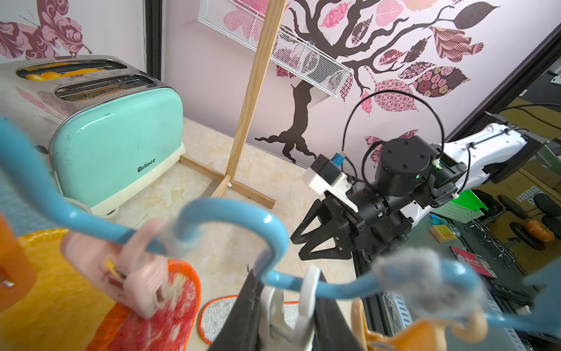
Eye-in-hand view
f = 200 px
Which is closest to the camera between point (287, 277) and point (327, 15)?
Point (287, 277)
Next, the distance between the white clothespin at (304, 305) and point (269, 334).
2.0 cm
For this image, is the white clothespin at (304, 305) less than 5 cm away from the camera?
No
